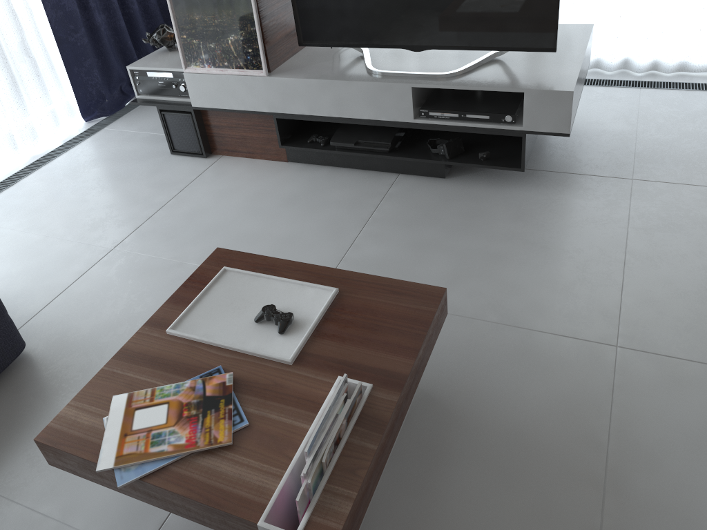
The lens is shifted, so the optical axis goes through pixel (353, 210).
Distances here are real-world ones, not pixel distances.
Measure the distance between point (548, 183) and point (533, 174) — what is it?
10cm

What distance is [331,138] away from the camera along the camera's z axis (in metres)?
3.04

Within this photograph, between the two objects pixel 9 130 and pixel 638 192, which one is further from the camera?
pixel 9 130

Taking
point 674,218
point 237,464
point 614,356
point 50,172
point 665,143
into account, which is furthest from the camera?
point 50,172

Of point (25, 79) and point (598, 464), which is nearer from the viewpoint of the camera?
point (598, 464)

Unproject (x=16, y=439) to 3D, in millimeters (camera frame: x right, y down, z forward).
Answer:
(-1052, 717, 1907)

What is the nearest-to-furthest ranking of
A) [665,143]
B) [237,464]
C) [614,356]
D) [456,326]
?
1. [237,464]
2. [614,356]
3. [456,326]
4. [665,143]

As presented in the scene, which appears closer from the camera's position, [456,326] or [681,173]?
[456,326]

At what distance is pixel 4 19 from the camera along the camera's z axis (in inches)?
137

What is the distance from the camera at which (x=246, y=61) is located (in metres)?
2.98

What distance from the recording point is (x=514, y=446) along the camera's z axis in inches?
66.6

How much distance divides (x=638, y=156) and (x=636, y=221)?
0.56 meters

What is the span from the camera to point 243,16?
286 centimetres

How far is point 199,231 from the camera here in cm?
280

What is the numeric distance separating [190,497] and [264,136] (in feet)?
7.21

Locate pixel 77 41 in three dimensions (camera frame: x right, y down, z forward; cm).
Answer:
(-177, -109, 392)

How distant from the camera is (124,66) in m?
4.37

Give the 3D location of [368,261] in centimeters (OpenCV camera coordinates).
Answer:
(6, 21, 247)

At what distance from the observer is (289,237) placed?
2680 millimetres

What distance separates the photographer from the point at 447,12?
104 inches

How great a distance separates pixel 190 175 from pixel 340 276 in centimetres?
169

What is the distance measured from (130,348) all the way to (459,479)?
97cm

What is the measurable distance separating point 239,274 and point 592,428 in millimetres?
1126
